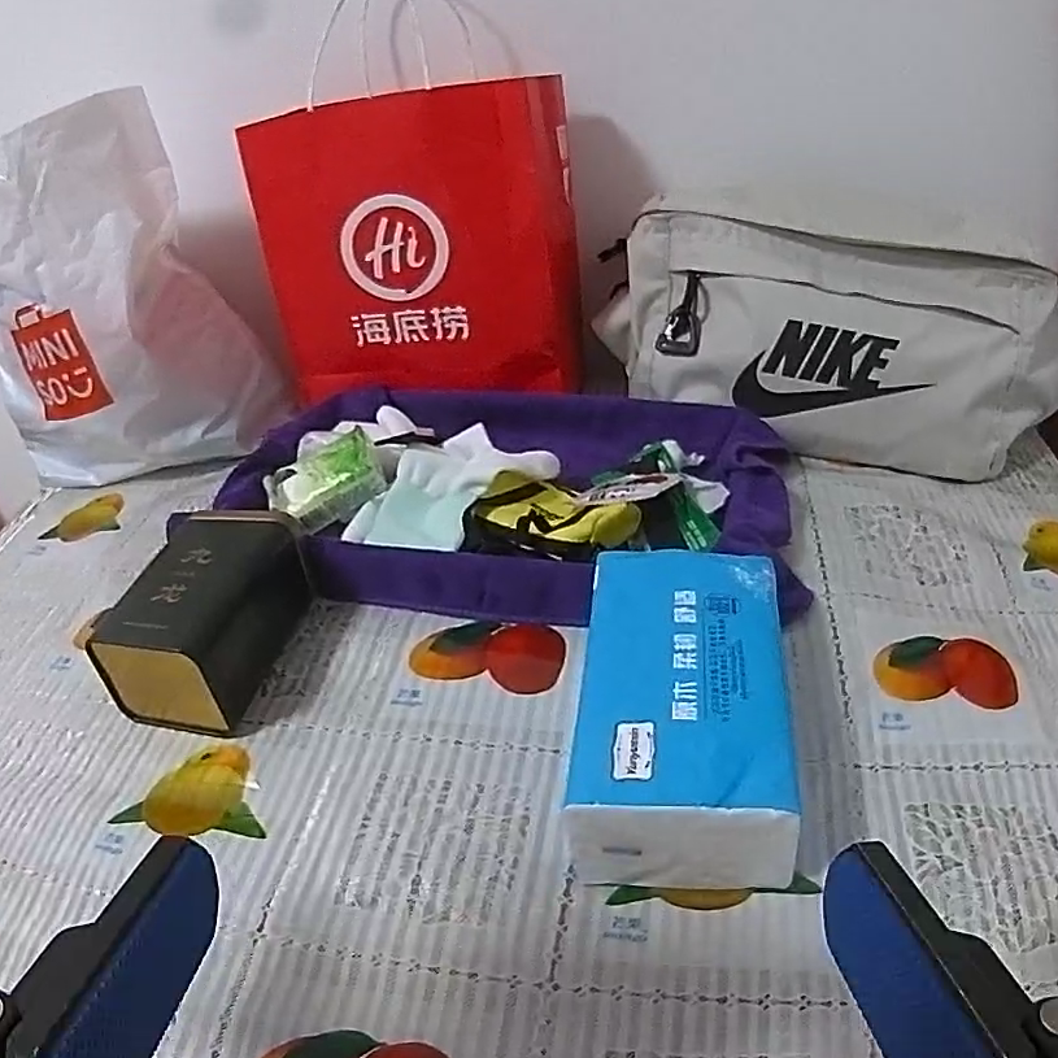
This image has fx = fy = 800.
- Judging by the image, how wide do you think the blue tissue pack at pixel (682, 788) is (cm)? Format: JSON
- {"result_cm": 8.5}
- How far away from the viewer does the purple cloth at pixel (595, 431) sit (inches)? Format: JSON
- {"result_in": 22.9}
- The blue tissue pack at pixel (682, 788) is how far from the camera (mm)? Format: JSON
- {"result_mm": 282}
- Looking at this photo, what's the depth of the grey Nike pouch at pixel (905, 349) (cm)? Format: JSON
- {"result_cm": 48.7}
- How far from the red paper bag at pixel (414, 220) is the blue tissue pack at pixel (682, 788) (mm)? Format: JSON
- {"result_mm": 450}
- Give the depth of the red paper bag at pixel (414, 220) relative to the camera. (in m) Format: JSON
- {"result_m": 0.524}
